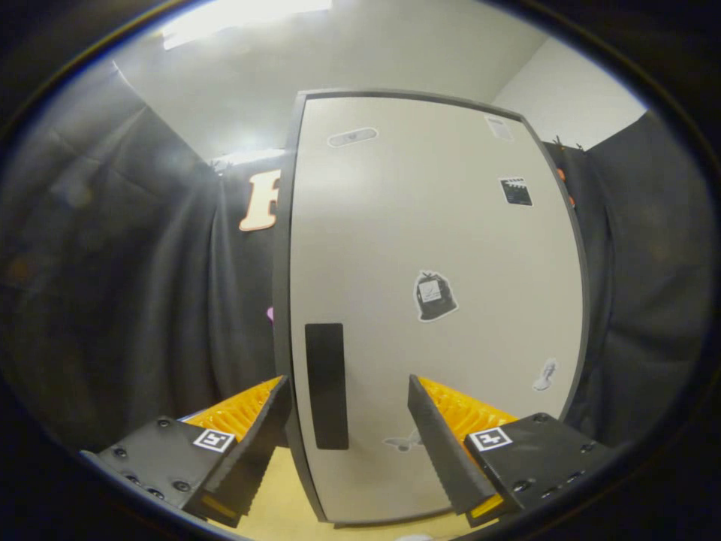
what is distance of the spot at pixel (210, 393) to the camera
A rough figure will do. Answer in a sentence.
Relative to the camera, the spot at pixel (210, 393) sits at a depth of 66 centimetres.
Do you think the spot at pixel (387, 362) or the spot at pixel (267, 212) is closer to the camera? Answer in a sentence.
Between the spot at pixel (267, 212) and the spot at pixel (387, 362), the nearer to the camera turns out to be the spot at pixel (387, 362).
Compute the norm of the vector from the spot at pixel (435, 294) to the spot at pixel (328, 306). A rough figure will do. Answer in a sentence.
From the spot at pixel (435, 294) to the spot at pixel (328, 306) it is 9 centimetres.
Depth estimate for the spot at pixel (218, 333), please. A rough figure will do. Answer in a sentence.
From the viewpoint of this photo, the spot at pixel (218, 333) is 73 centimetres away.
